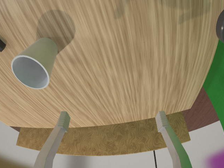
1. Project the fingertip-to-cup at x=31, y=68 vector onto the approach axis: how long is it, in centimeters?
around 9 centimetres
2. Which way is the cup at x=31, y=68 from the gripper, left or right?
left
